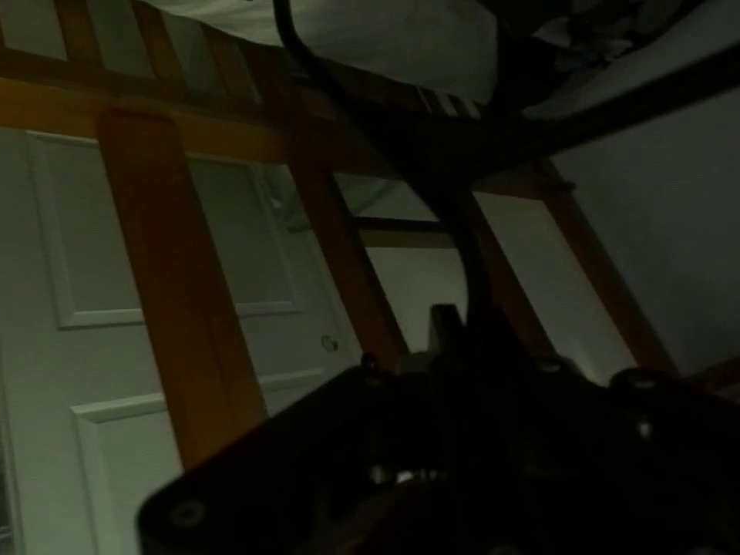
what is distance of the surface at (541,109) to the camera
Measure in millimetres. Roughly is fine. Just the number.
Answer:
1222
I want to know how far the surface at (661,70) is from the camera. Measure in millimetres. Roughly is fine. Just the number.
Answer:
1184
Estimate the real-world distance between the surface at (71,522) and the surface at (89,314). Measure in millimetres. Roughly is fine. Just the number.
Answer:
450
